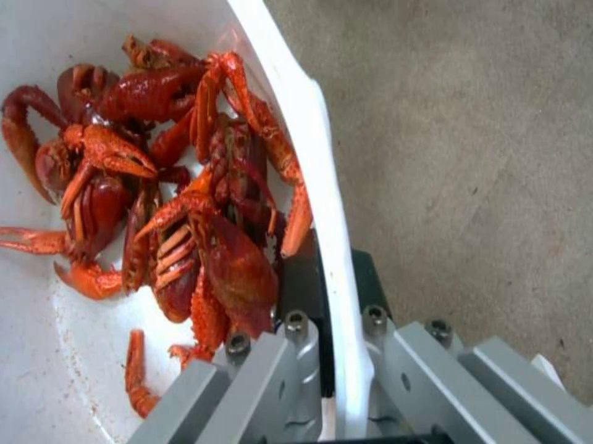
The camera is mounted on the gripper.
Q1. Let me know the depth of the spot at pixel 541,348. Use inches. No need to be exact.
A1. 25 inches

Q2. Camera distance of the spot at pixel 532,251 (inches)? No need to be exact.
A2. 24 inches

Q3. Please report the distance between the lens and the spot at pixel 564,51. Use inches. No need to be exact.
A3. 22 inches

Q4. The spot at pixel 506,134: more than 50 inches from the lens or not? Reply YES or NO.
A4. NO

